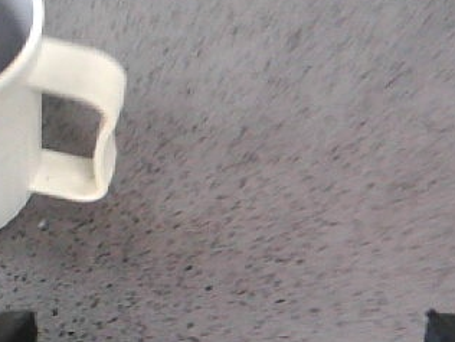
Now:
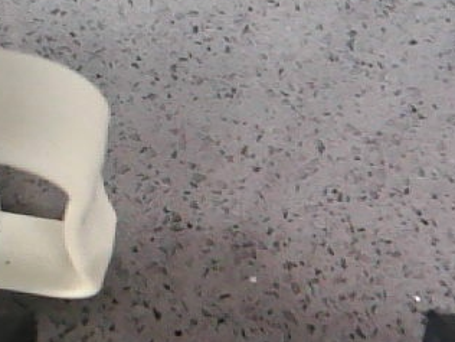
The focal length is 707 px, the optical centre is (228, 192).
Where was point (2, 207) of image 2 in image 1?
[43, 146]
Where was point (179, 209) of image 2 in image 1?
[151, 161]
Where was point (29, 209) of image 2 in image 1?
[56, 155]
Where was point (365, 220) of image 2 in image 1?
[267, 175]
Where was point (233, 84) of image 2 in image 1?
[189, 87]
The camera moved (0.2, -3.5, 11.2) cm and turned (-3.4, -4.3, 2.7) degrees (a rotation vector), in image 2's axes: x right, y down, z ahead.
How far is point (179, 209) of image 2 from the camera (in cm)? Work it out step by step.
Match in image 1: (151, 161)
Lens distortion: small
Without the rotation = (151, 161) rotated by (3.4, 4.3, -2.7) degrees = (202, 122)
Parallax in y = 122 - 209 = -87 px
Pixels from centre = 122 - 192 = -70 px
Depth = (focal length * move down - pixels from centre * move ahead) / parallax = (707 * (-3.5) - (-70) * 11.2) / (-87) = (-2474.5 - (-784)) / (-87) = -1690.5 / (-87) = 19.4 cm
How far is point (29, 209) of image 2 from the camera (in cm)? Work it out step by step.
Match in image 1: (56, 155)
Lens distortion: small
Without the rotation = (56, 155) rotated by (3.4, 4.3, -2.7) degrees = (108, 120)
Parallax in y = 120 - 209 = -89 px
Pixels from centre = 120 - 192 = -72 px
Depth = (focal length * move down - pixels from centre * move ahead) / parallax = (707 * (-3.5) - (-72) * 11.2) / (-89) = (-2474.5 - (-806.4)) / (-89) = -1668.1 / (-89) = 18.7 cm
